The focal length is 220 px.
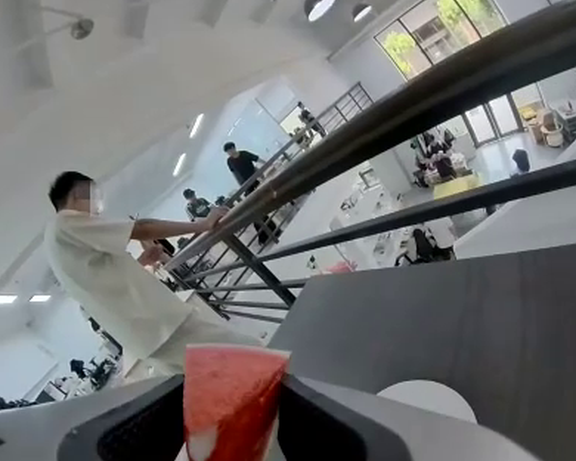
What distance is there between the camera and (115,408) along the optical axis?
4.6 centimetres

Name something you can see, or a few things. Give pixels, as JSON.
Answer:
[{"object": "black railing", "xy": [457, 92]}]

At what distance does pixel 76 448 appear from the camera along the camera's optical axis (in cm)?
2.4

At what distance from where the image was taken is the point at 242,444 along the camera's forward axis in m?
0.069

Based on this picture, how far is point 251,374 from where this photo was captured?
0.088m

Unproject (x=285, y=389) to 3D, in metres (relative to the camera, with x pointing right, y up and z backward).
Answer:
(0.002, -0.070, -0.085)

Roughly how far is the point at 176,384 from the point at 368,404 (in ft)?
0.262

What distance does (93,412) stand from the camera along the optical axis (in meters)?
0.040

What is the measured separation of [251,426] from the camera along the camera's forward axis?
74mm

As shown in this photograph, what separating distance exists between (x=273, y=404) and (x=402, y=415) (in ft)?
0.180

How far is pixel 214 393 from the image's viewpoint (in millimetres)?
77

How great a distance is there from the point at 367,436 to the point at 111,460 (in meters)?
0.082

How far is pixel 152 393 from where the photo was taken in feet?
0.201

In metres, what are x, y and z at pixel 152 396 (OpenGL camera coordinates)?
(-0.049, -0.063, -0.059)
